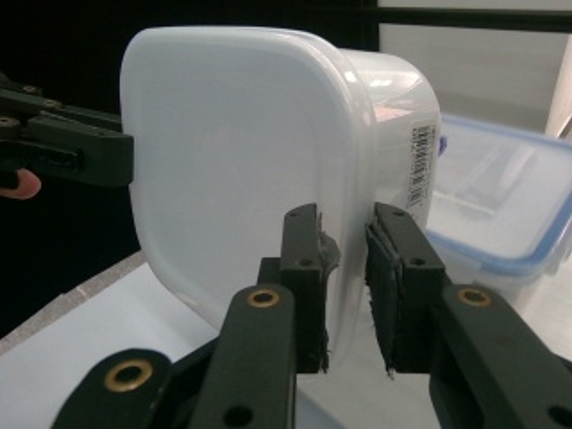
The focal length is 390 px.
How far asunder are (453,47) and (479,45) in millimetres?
103

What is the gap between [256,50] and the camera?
11.5cm

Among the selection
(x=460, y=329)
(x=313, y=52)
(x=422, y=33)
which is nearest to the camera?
(x=460, y=329)

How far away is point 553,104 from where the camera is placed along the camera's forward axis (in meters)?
1.390

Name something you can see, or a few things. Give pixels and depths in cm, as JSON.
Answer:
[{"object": "container", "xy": [236, 161], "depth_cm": 14.4}, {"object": "blue-rimmed lid", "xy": [504, 206], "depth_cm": 18.2}]

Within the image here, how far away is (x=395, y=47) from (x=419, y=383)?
1.599 m

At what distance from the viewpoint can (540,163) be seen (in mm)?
205

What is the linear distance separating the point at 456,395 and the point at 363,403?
0.343m

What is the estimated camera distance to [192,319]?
0.508 m

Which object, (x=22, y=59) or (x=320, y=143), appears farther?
(x=22, y=59)

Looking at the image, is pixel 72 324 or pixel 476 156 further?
pixel 72 324

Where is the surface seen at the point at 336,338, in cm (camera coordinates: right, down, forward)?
(1.5, 3.7, 11.6)

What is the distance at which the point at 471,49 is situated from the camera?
4.782ft

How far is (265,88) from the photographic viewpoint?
0.118m

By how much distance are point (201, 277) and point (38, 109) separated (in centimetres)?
11.2

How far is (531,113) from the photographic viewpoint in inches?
56.92

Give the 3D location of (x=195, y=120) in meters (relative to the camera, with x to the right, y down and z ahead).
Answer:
(-0.035, -0.037, 0.156)

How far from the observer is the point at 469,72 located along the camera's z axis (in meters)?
1.511
